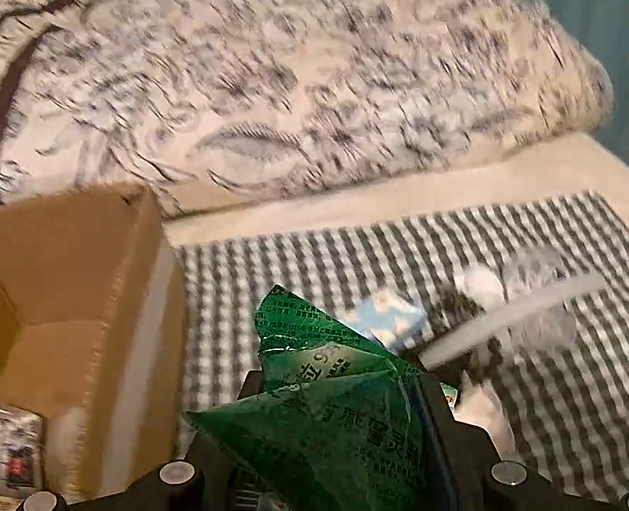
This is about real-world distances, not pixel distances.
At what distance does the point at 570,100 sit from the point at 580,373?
19.00 inches

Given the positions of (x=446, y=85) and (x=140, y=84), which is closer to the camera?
(x=140, y=84)

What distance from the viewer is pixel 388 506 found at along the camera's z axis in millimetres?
80

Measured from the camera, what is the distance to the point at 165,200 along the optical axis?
0.550 meters

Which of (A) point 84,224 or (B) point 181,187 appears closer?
(A) point 84,224

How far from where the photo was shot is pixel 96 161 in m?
0.512

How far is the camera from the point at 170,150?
1.733 ft

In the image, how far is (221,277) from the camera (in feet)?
1.617

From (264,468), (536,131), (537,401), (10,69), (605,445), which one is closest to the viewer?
(264,468)

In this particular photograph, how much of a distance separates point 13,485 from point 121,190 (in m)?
0.254

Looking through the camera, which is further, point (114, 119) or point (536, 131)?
point (536, 131)

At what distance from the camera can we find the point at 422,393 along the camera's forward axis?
9.9cm

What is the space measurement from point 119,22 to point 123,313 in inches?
26.30

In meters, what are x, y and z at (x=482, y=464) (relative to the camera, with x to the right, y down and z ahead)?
(0.032, 0.040, 0.078)

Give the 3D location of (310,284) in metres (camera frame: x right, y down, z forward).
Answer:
(-0.004, 0.030, 0.475)

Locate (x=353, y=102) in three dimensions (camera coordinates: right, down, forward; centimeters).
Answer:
(4.8, -19.5, 57.2)

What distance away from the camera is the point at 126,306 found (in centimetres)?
27.2

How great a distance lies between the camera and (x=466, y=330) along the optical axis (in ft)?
1.150

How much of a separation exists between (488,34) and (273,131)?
1.264 feet

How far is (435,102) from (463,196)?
133 millimetres

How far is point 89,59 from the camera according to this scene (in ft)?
1.776

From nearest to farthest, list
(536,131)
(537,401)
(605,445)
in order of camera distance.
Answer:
(605,445), (537,401), (536,131)

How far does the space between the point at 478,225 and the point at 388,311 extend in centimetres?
17.2
